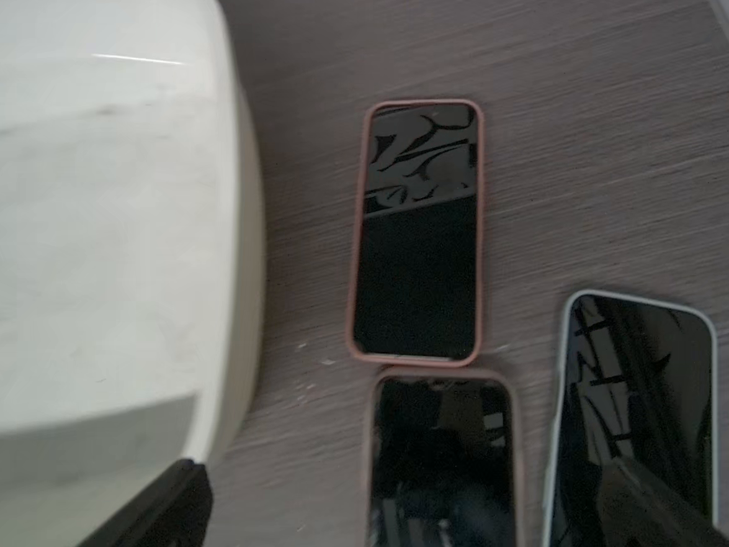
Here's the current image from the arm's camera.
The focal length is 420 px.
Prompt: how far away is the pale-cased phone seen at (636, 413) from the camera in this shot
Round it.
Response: 20 cm

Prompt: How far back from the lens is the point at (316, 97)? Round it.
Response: 29 cm

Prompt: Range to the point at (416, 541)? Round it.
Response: 22 cm

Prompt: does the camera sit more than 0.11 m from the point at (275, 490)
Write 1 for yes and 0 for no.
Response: 1

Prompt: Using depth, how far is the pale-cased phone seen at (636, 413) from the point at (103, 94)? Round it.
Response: 39 cm

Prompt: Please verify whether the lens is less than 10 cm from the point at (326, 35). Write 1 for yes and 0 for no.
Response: 0

